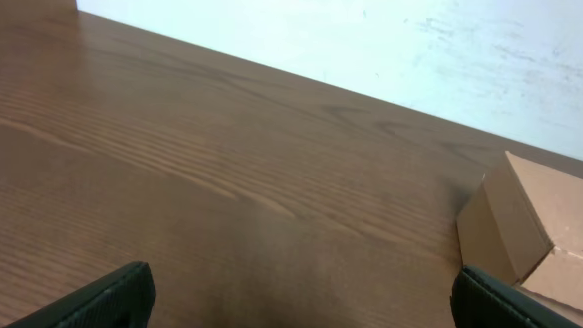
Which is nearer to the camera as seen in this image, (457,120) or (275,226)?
(275,226)

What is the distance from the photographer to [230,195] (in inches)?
13.19

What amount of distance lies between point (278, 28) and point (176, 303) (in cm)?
48.2

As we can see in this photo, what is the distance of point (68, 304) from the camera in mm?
67

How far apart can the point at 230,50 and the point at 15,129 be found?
369 millimetres

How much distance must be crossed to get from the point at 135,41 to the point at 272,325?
1.803 ft

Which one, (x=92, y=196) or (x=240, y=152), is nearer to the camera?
(x=92, y=196)

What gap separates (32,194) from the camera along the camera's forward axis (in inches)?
11.31

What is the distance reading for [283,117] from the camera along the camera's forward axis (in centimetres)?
48.1

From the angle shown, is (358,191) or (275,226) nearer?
(275,226)

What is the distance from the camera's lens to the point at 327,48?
0.573 meters

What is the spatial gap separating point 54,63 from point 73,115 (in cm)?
14.5

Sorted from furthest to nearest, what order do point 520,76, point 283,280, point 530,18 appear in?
point 520,76
point 530,18
point 283,280

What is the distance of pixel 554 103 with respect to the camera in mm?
537

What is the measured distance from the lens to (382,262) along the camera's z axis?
30.6 cm

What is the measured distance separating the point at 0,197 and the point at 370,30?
52.4 centimetres

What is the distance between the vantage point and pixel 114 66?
0.497 metres

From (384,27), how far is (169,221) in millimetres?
451

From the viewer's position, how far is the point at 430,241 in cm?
34.1

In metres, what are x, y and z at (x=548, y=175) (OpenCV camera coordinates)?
(0.238, 0.011, 0.290)

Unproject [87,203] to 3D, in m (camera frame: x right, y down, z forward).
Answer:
(-0.181, 0.035, 0.292)

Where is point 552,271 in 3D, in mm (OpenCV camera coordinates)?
(176, 73, 211)

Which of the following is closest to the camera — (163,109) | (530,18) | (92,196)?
(92,196)
